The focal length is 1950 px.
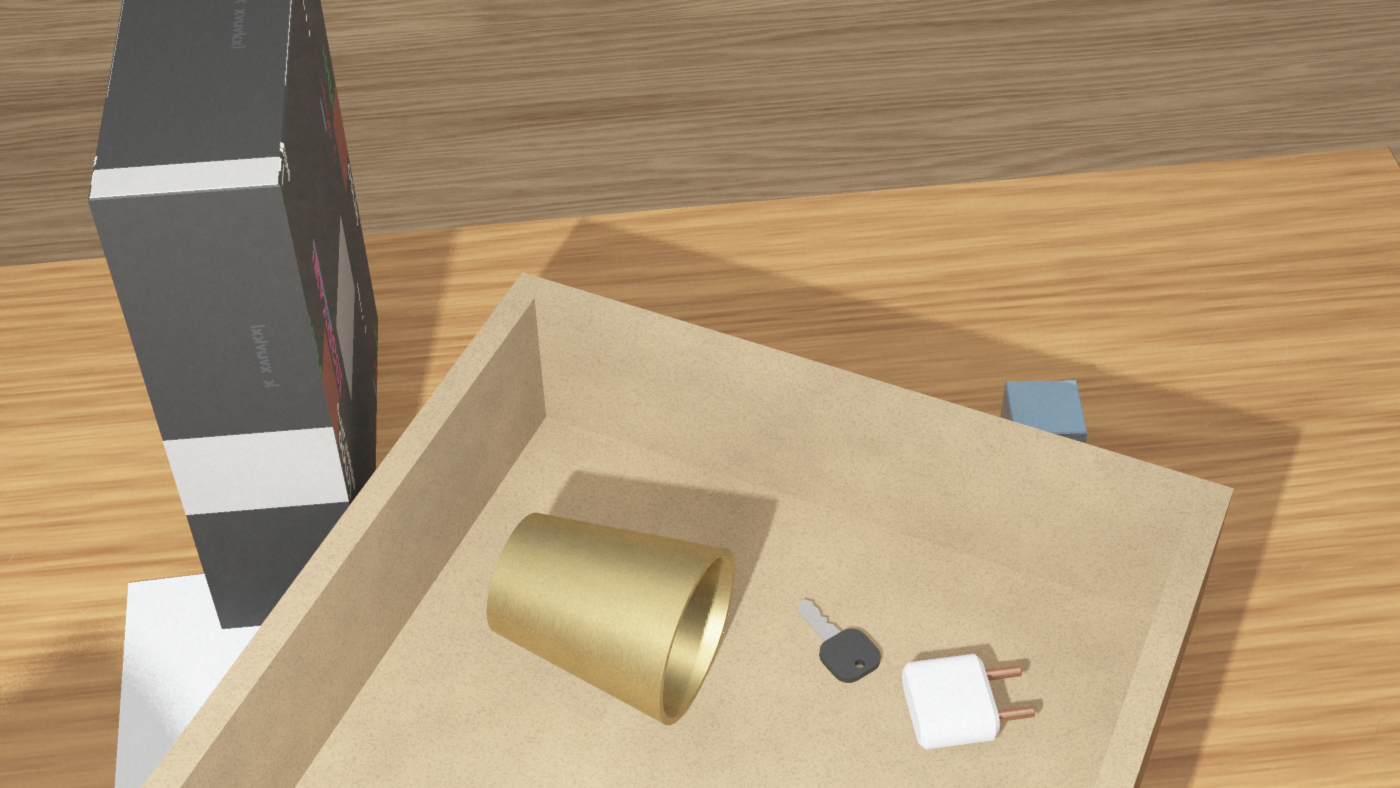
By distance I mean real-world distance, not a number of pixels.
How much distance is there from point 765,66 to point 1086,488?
1.745 meters

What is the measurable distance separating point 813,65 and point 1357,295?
157.4cm

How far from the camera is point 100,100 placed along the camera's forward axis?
2398 mm

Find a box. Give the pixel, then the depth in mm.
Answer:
(241, 278), 646 mm

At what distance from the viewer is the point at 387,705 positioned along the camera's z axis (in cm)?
75.3

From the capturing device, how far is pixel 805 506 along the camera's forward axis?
821 millimetres

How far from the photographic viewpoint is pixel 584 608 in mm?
713

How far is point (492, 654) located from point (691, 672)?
8.0cm

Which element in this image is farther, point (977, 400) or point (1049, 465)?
point (977, 400)

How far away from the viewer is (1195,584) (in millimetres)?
699

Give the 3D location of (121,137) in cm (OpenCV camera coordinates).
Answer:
(-18.9, -8.4, 63.7)

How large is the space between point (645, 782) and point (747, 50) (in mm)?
1823

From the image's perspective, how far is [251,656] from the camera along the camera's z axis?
0.682 m

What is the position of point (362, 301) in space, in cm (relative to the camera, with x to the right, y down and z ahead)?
(-14.5, -4.0, 83.9)

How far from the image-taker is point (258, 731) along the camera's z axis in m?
0.687

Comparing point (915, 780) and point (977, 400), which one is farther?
point (977, 400)

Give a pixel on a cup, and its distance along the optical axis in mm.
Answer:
(615, 607), 709 mm

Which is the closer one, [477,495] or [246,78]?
[246,78]

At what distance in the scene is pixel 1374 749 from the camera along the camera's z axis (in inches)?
29.09
